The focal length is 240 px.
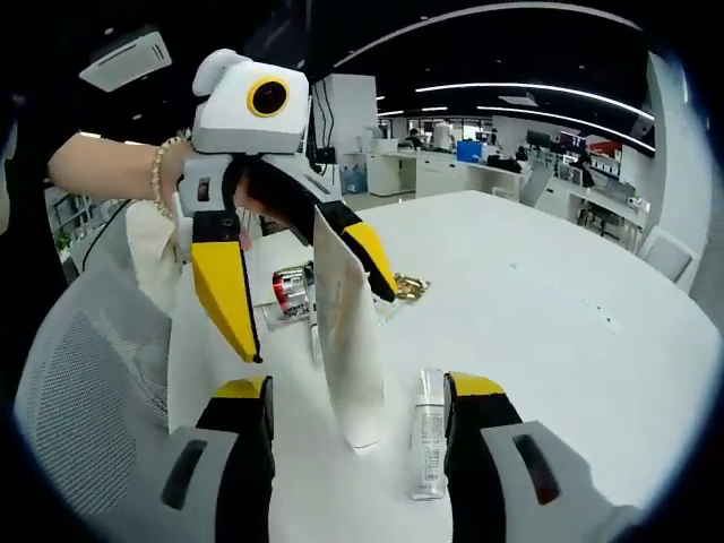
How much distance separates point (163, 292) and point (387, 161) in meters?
3.63

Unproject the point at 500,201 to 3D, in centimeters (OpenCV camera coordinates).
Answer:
(58.6, -29.3, 83.3)

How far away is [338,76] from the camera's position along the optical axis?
352.6cm

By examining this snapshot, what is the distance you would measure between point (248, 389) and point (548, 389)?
0.28 m

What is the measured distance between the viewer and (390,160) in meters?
3.52

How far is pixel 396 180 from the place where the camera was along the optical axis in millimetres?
3725

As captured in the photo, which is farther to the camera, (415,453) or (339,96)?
(339,96)

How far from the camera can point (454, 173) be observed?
2.38m

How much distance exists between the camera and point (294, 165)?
154mm

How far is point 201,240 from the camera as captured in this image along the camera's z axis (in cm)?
8.8

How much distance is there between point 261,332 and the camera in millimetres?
304

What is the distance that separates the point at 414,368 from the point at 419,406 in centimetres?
7.0

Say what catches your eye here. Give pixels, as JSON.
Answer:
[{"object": "upright white tube", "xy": [345, 350]}, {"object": "white worktop", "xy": [566, 339]}]

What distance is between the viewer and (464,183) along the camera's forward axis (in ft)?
7.59

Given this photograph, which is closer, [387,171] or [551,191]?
[551,191]

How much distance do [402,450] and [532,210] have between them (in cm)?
95.5

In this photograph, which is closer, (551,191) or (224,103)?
(224,103)

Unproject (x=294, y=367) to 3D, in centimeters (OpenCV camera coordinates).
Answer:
(-7.2, 10.7, 25.1)
